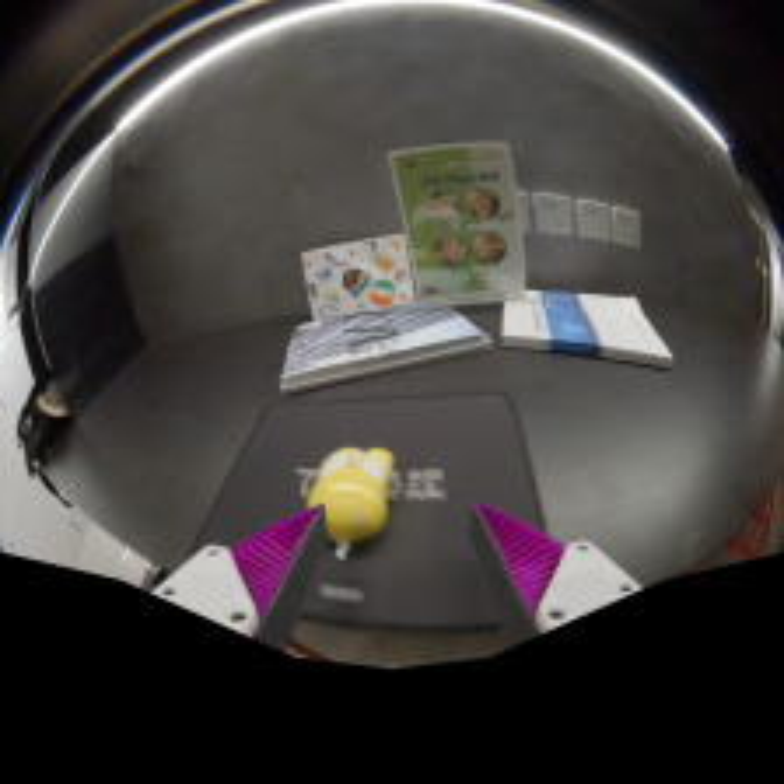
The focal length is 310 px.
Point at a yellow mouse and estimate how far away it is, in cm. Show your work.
Pixel: (351, 484)
Endpoints: (309, 495), (386, 505)
Span in pixels = sqrt((386 - 309)**2 + (505 - 495)**2) = 78 px
True span ~ 5.6 cm
Distance = focal length * true span / span in pixels = 310 * 5.6 / 78 = 22.3 cm
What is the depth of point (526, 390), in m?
0.343
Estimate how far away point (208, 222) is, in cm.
55.9
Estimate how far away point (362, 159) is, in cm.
47.7
